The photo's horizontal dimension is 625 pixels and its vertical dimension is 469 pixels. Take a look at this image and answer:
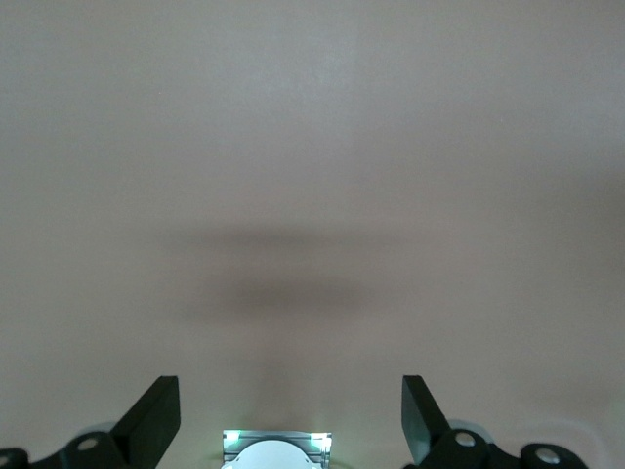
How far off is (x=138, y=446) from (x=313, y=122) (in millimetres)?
484

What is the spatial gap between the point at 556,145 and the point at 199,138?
52.7cm

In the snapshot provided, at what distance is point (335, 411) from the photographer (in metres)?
0.668

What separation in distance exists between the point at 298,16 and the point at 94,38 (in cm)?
27.3

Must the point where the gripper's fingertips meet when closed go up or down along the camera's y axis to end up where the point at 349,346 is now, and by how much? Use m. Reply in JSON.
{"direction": "down", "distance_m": 0.118}

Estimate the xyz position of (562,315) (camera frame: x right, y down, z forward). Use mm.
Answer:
(419, 130, 638)

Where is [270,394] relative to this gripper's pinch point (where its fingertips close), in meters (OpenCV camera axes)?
(-0.067, 0.206, 0.488)

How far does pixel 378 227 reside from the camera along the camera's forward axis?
58.4 centimetres

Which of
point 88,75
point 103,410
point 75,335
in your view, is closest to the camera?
point 88,75

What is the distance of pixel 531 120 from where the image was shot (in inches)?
21.75

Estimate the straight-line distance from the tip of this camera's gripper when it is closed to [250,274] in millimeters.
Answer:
440

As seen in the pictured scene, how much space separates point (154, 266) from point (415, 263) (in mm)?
408

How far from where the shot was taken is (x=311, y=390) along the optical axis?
2.143 feet

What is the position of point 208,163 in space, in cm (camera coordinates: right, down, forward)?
(-15.5, -10.9, 54.7)

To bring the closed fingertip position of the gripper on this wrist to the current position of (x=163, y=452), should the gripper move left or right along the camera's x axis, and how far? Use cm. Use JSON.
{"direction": "left", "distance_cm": 4.4}

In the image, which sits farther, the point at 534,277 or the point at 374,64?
the point at 534,277

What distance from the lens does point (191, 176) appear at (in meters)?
0.551

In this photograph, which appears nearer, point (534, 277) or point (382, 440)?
point (534, 277)

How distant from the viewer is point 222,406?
0.654m

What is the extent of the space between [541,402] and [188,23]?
0.842m

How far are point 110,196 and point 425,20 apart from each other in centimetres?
51.0

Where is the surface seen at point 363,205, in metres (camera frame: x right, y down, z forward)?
(0.073, -0.050, 0.574)

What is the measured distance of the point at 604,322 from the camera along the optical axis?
0.646m

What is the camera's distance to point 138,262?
58.0cm

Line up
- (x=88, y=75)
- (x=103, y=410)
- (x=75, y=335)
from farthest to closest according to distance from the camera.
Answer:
(x=103, y=410) → (x=75, y=335) → (x=88, y=75)

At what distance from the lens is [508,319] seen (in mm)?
636

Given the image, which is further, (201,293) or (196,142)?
(201,293)
